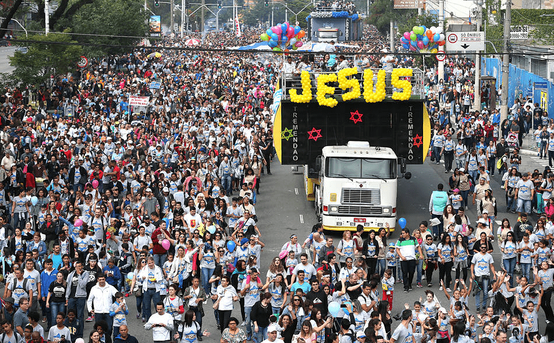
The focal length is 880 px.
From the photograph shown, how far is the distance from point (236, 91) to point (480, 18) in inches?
515

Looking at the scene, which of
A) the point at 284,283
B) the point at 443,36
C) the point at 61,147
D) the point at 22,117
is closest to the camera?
the point at 284,283

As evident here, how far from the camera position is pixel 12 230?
20.6m

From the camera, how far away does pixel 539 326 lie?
51.4 feet

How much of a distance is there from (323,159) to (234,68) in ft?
128

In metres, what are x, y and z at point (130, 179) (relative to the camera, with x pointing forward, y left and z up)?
(23.47, 3.92, -0.20)

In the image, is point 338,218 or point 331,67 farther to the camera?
point 331,67

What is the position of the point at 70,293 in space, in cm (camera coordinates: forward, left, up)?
(1495, 352, -208)

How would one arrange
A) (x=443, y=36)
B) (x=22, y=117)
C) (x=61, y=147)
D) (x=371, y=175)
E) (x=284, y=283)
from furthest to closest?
(x=443, y=36), (x=22, y=117), (x=61, y=147), (x=371, y=175), (x=284, y=283)

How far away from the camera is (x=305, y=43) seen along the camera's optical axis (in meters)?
63.5

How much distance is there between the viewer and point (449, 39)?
40.6 metres

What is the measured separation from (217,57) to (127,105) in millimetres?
38343

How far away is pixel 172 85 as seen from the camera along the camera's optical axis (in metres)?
47.5

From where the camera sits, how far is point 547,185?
22881 mm

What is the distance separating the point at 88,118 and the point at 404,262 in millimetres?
17588

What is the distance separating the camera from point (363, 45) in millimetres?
72550

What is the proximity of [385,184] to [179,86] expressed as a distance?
91.9 feet

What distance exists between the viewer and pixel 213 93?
44.3m

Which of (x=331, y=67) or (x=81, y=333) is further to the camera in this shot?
(x=331, y=67)

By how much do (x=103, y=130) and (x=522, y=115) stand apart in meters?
17.3

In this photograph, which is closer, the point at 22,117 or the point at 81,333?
the point at 81,333

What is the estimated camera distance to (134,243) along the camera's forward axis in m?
17.6

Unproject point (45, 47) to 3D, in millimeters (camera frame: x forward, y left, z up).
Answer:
(42419, 11225, 6000)
